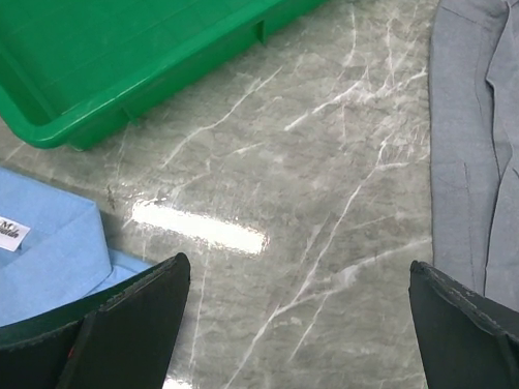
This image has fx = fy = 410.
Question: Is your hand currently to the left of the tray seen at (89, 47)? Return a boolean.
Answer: false

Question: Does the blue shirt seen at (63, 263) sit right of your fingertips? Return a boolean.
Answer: false

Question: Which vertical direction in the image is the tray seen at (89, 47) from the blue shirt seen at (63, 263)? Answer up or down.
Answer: up

